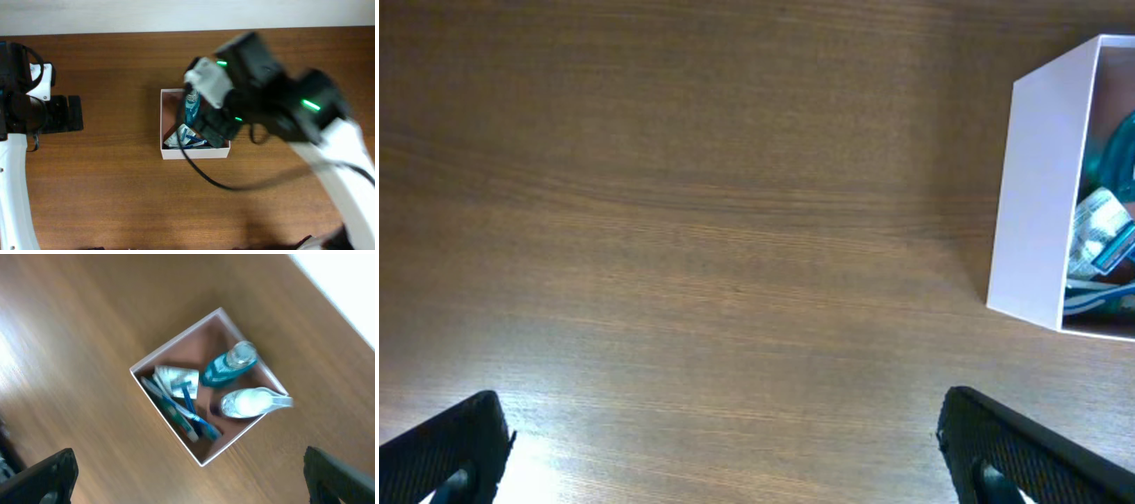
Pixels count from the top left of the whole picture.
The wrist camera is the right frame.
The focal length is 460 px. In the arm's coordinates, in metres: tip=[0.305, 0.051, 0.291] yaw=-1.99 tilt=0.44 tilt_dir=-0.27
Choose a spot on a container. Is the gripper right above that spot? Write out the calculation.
Container: pixel (1043, 196)
Where the gripper would land: (753, 284)
Gap right in the image: about 0.206 m
Gap up in the image: about 0.070 m
Image right, in the arm's axes = (cos(yaw), sin(yaw)) = (cos(-1.99), sin(-1.99)) = (-0.407, -0.913)
Image up, in the arm's axes = (-sin(yaw), cos(yaw)) = (0.913, -0.407)
Move = gap right * image right + gap up * image up = 0.206 * (-0.407, -0.913) + 0.070 * (0.913, -0.407) = (-0.020, -0.217) m
Target = tip + move = (0.305, 0.051) + (-0.020, -0.217) = (0.285, -0.166) m
Distance to move = sqrt((-0.020)^2 + (-0.217)^2) = 0.218 m
Lined up (within 0.02 m)? 0.218 >= 0.02, so no
